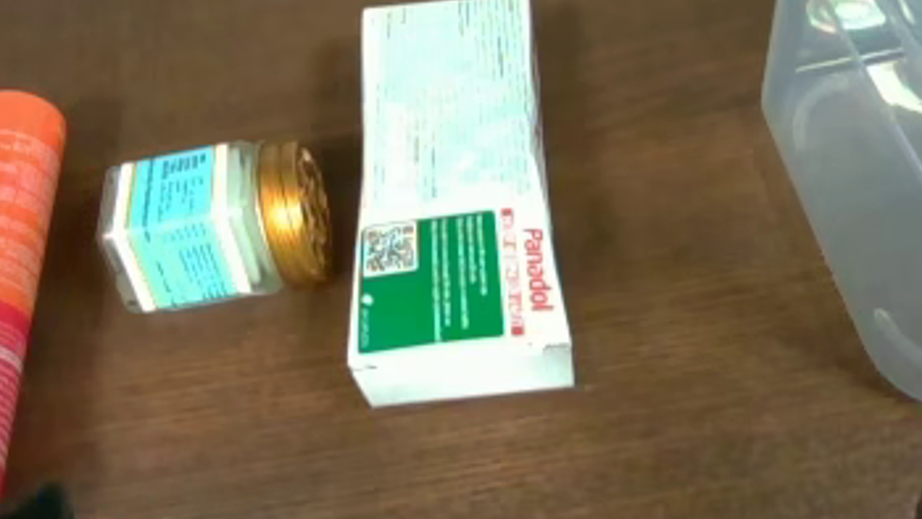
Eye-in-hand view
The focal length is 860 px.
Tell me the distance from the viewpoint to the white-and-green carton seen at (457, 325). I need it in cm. 19.8 cm
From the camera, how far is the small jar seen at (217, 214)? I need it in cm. 21.2 cm
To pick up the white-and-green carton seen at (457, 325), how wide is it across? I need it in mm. 46 mm
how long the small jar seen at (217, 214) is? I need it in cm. 5.6 cm
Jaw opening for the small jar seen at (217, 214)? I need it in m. 0.040 m
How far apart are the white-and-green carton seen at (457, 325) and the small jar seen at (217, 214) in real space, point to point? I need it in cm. 6.7 cm
